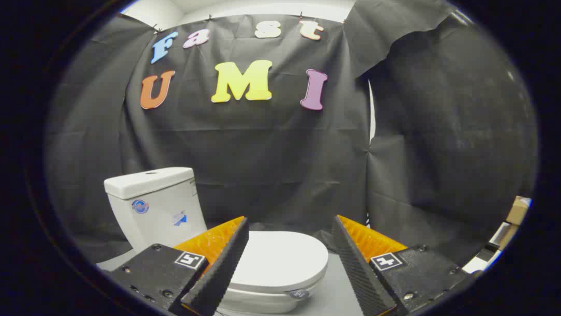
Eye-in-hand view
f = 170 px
Query: Quick one: depth of the black cloth wall located at 279,167? No need to be exact.
Result: 1095 millimeters
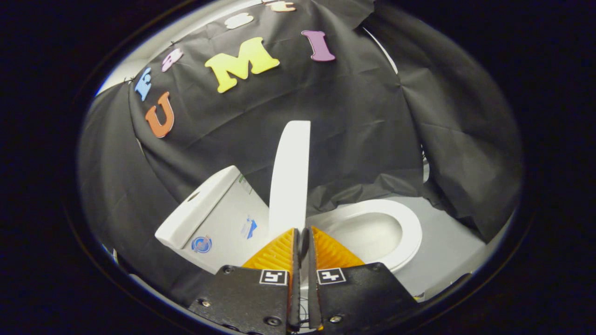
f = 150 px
Query: Quick one: depth of the uncovered bowl located at 368,232? No need to be exact.
Result: 452 millimeters
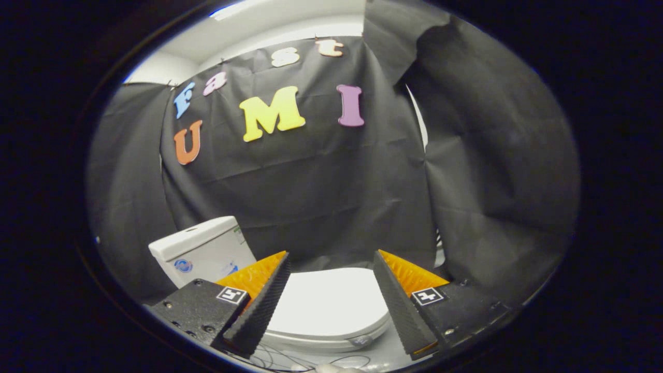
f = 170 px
Query: Quick one: depth of the spot at pixel 358,82? No need to be exact.
Result: 827 millimeters
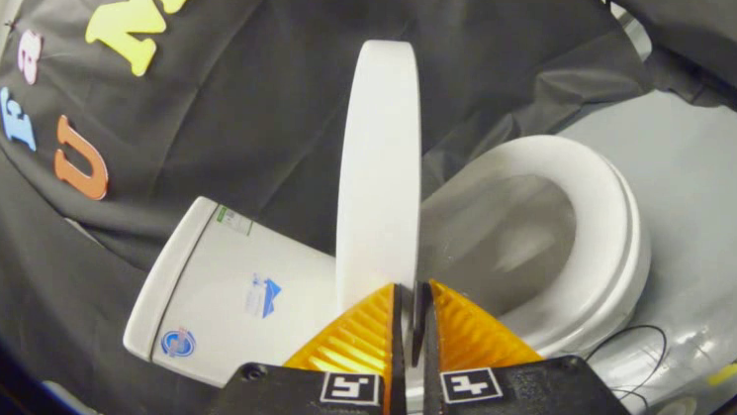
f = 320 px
Query: Quick one: depth of the spot at pixel 570,81? No need to be exact.
Result: 783 millimeters
